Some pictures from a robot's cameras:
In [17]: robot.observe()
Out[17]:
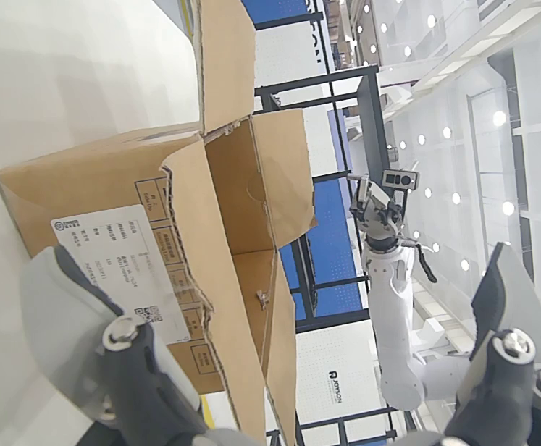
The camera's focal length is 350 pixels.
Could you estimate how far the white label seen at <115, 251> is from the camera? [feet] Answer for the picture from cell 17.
0.9 ft.
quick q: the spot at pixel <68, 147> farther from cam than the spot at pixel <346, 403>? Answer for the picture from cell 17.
No.
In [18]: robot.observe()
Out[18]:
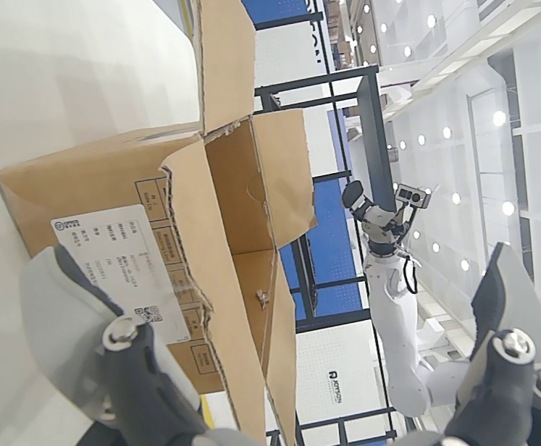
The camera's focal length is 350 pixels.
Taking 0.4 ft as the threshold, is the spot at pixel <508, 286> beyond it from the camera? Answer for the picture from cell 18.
No.
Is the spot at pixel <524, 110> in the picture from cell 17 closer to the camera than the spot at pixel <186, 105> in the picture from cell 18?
No.
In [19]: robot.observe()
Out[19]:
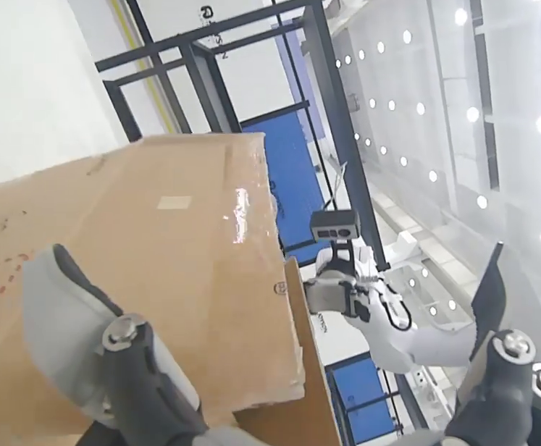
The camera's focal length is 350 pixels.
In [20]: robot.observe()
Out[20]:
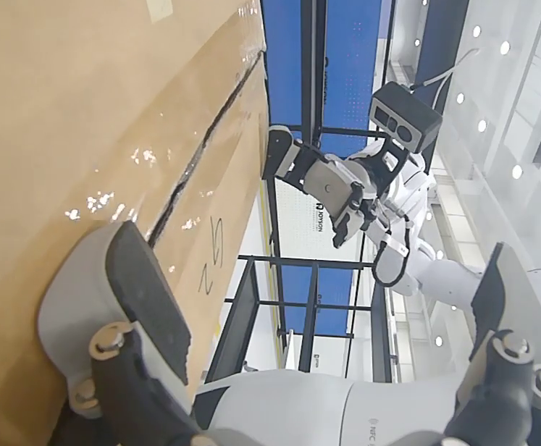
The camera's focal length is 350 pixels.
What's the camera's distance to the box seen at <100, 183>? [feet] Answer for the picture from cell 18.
0.9 ft.
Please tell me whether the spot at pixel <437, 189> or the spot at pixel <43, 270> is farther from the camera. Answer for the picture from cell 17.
The spot at pixel <437, 189>.
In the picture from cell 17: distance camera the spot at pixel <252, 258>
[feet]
1.9 ft.
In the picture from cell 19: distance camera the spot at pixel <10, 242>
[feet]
0.7 ft.
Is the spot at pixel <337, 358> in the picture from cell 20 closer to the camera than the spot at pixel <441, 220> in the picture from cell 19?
Yes.
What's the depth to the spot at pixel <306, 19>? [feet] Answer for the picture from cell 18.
9.8 ft.
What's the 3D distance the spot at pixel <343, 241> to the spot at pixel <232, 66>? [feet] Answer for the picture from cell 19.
8.7 ft.
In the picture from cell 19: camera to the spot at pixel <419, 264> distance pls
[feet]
20.6 ft.
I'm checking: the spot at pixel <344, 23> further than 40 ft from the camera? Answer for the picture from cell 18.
No.
